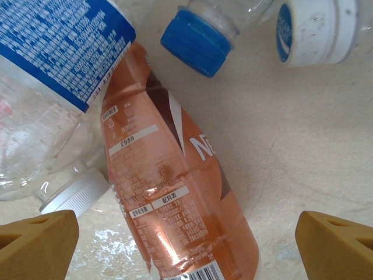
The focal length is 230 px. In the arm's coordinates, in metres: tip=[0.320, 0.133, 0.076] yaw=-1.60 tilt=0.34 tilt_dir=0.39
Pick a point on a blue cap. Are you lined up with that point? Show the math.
Blue cap: pixel (197, 41)
Going straight down, the gripper lands at: (188, 216)
Error right in the picture ≈ 0.003 m
Error up in the picture ≈ 0.074 m
Picture right, in the arm's axes = (cos(yaw), sin(yaw)) = (cos(-1.60), sin(-1.60)) = (-0.029, -1.000)
Picture up, in the arm's axes = (-sin(yaw), cos(yaw)) = (1.000, -0.029)
Move = error right × picture right + error up × picture up = 0.003 × (-0.029, -1.000) + 0.074 × (1.000, -0.029) = (0.074, -0.005) m
Goal = tip + move = (0.320, 0.133) + (0.074, -0.005) = (0.394, 0.128) m
Distance to move = √(0.074² + (-0.005)²) = 0.074 m
Lined up (within 0.02 m)? 0.074 ≥ 0.02, so no
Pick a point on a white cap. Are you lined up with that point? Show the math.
White cap: pixel (76, 198)
Going straight down, the gripper lands at: (188, 216)
Error right in the picture ≈ -0.068 m
Error up in the picture ≈ -0.006 m (as if seen from straight overhead; perspective puts the point's pixel above the landing spot)
Picture right, in the arm's axes = (cos(yaw), sin(yaw)) = (cos(-1.60), sin(-1.60)) = (-0.029, -1.000)
Picture up, in the arm's axes = (-sin(yaw), cos(yaw)) = (1.000, -0.029)
Move = error right × picture right + error up × picture up = -0.068 × (-0.029, -1.000) + (-0.006) × (1.000, -0.029) = (-0.004, 0.068) m
Goal = tip + move = (0.320, 0.133) + (-0.004, 0.068) = (0.316, 0.201) m
Distance to move = √((-0.004)² + 0.068²) = 0.068 m
Lined up (within 0.02 m)? 0.068 ≥ 0.02, so no
